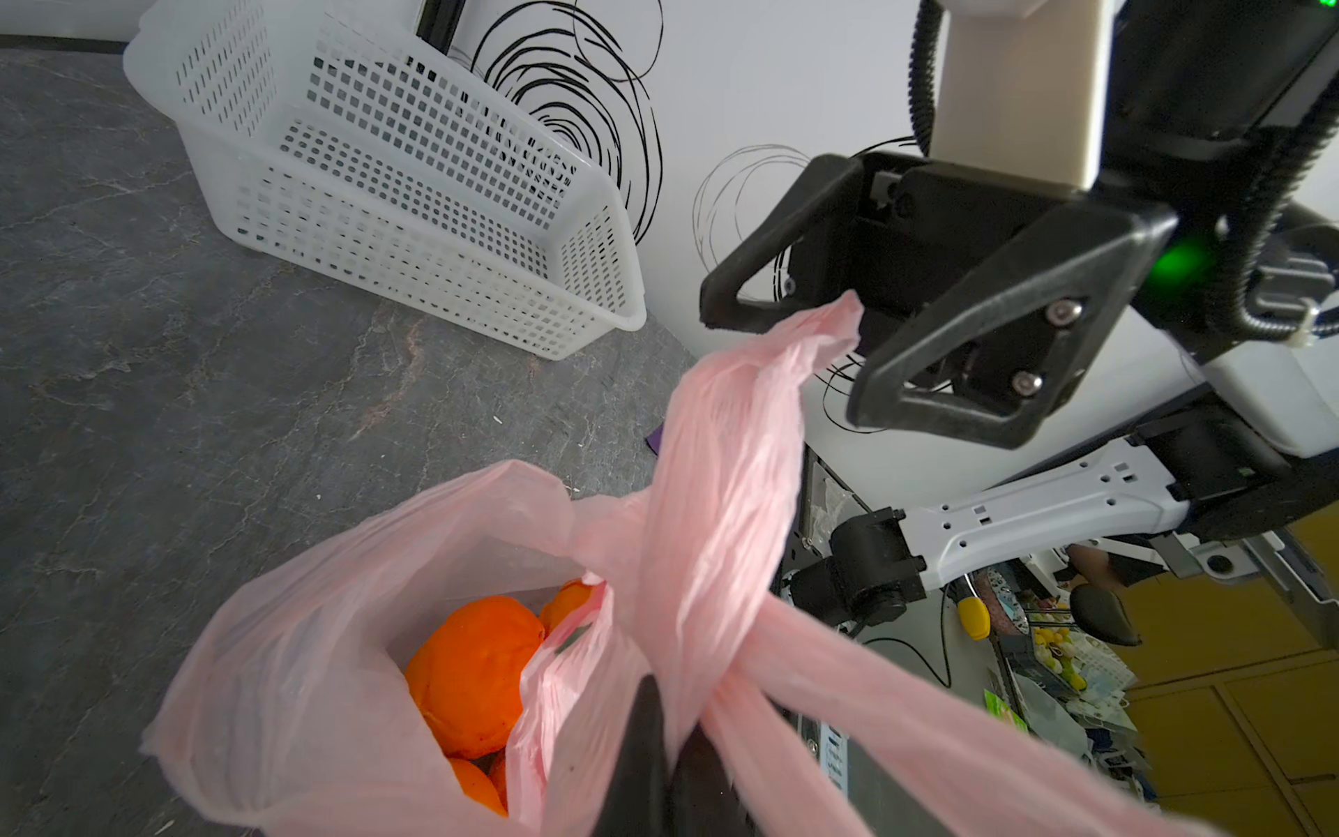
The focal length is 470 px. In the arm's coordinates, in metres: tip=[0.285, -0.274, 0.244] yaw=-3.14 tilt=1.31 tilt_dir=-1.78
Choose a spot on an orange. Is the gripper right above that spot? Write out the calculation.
Orange: pixel (462, 672)
Going straight down, the gripper lands at: (665, 688)
Error right in the picture ~ 0.012 m, ignoring height (the point only appears left of the landing spot because of the viewpoint)
Error up in the picture ~ 0.050 m
Picture right, in the arm's axes = (cos(yaw), sin(yaw)) = (cos(-3.14), sin(-3.14)) = (-1.000, -0.002)
Picture up, in the arm's axes = (-sin(yaw), cos(yaw)) = (0.002, -1.000)
Move = error right * picture right + error up * picture up = 0.012 * (-1.000, -0.002) + 0.050 * (0.002, -1.000) = (-0.012, -0.050) m
Goal = tip + move = (0.285, -0.274) + (-0.012, -0.050) = (0.273, -0.324) m
Length of the move = sqrt((-0.012)**2 + (-0.050)**2) = 0.051 m
Lined up (within 0.02 m)? 0.051 >= 0.02, so no
